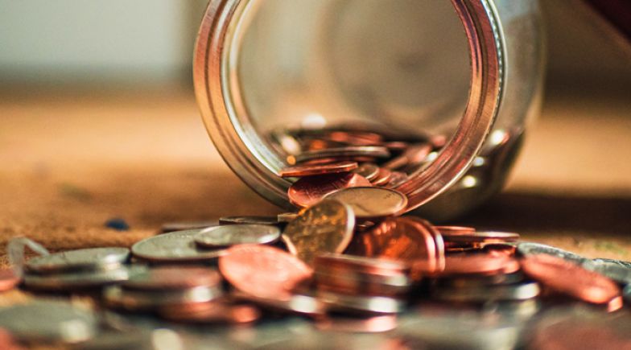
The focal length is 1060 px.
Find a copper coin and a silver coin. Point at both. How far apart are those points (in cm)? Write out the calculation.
Copper coin: at (570, 278), depth ≈ 20.9 cm
Silver coin: at (158, 297), depth ≈ 19.7 cm
Difference across the image ≈ 8.0 cm
Depth difference = 20.9 - 19.7 = 1.2 cm
Total distance = sqrt(difference across the image^2 + depth difference^2) = sqrt(8.0^2 + 1.2^2) = 8.1 cm
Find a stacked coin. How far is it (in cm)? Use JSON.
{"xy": [78, 269], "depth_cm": 21.0}
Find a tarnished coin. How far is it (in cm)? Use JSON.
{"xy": [79, 278], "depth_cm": 20.8}
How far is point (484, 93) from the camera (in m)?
0.239
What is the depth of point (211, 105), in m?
0.256
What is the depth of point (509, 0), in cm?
26.4
